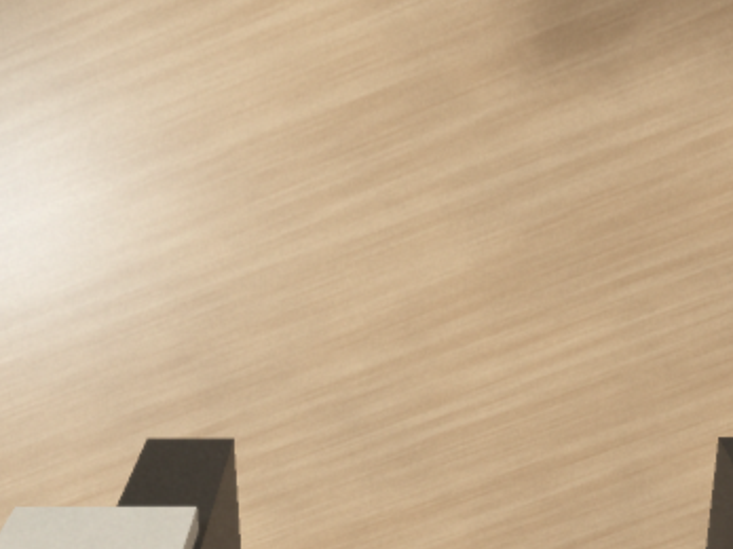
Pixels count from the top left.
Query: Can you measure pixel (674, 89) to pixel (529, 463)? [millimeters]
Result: Roughly 117 millimetres.
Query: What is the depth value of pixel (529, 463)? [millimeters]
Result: Pixel (529, 463) sits about 321 millimetres away.
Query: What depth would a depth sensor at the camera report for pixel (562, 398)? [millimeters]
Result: Somewhere near 314 millimetres.
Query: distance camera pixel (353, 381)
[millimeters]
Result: It's roughly 313 millimetres from the lens.
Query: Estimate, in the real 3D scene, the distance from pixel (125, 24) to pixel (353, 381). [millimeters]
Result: Around 116 millimetres, point to point.
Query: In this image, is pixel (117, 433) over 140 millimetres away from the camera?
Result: Yes
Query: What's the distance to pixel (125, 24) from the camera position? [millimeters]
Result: Its depth is about 279 millimetres.
